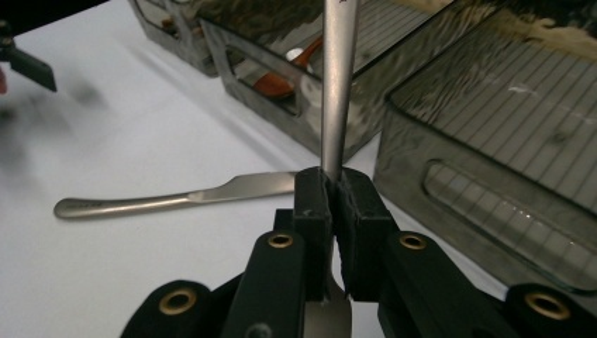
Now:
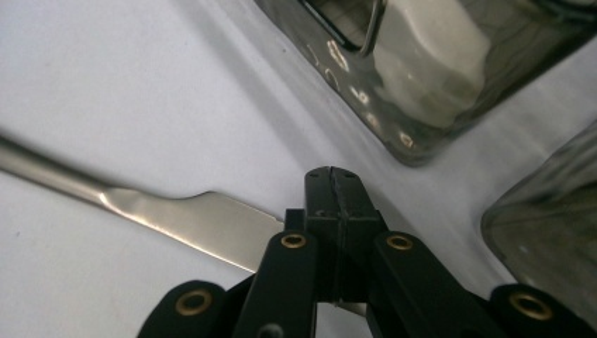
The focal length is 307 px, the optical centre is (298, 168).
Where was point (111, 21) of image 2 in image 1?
[182, 129]
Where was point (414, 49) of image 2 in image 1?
[312, 107]
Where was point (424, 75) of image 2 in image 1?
[318, 115]
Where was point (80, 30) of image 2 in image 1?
[166, 135]
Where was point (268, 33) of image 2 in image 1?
[260, 123]
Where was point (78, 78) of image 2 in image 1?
[166, 155]
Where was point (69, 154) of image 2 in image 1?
[164, 188]
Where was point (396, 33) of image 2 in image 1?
[305, 103]
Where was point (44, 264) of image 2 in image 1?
[154, 237]
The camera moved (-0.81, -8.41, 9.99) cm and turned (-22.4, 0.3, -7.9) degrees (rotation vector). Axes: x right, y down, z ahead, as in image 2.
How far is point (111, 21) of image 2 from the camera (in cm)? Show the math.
In image 1: (182, 129)
Lens distortion: small
Without the rotation = (182, 129) rotated by (22.4, -0.3, 7.9) degrees = (179, -26)
Shift in x = 179 - 111 = 68 px
Pixels from centre = 179 - 298 = -119 px
Depth = (focal length * move right - pixels from centre * move ahead) / shift = (307 * (-0.81) - (-119) * 9.99) / 68 = (-248.67 - (-1188.81)) / 68 = 940.14 / 68 = 13.8 cm
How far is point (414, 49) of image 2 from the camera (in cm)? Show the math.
In image 1: (312, 107)
Lens distortion: small
Without the rotation = (312, 107) rotated by (22.4, -0.3, 7.9) degrees = (332, -33)
Shift in x = 332 - 414 = -82 px
Pixels from centre = 332 - 298 = 34 px
Depth = (focal length * move right - pixels from centre * move ahead) / shift = (307 * (-0.81) - 34 * 9.99) / (-82) = (-248.67 - 339.66) / (-82) = -588.33 / (-82) = 7.2 cm
